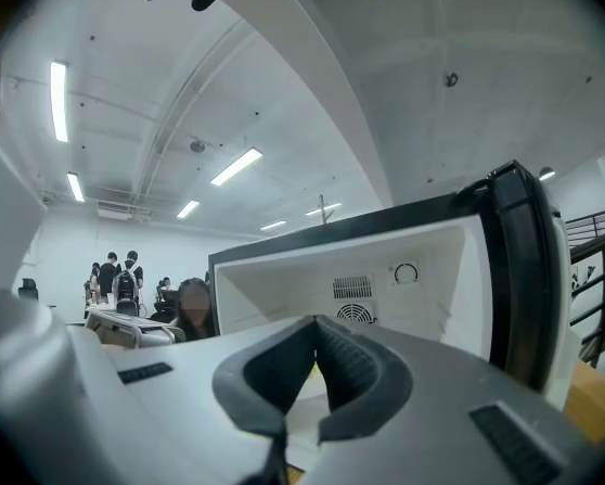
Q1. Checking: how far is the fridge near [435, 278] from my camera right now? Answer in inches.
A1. 9.5 in

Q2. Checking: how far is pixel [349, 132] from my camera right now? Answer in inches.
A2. 42.3 in

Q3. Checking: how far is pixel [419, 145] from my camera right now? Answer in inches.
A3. 104.0 in

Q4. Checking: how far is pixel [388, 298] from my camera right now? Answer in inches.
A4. 11.8 in

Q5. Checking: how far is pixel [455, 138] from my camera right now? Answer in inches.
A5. 86.7 in

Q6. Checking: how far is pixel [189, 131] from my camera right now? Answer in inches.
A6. 85.9 in

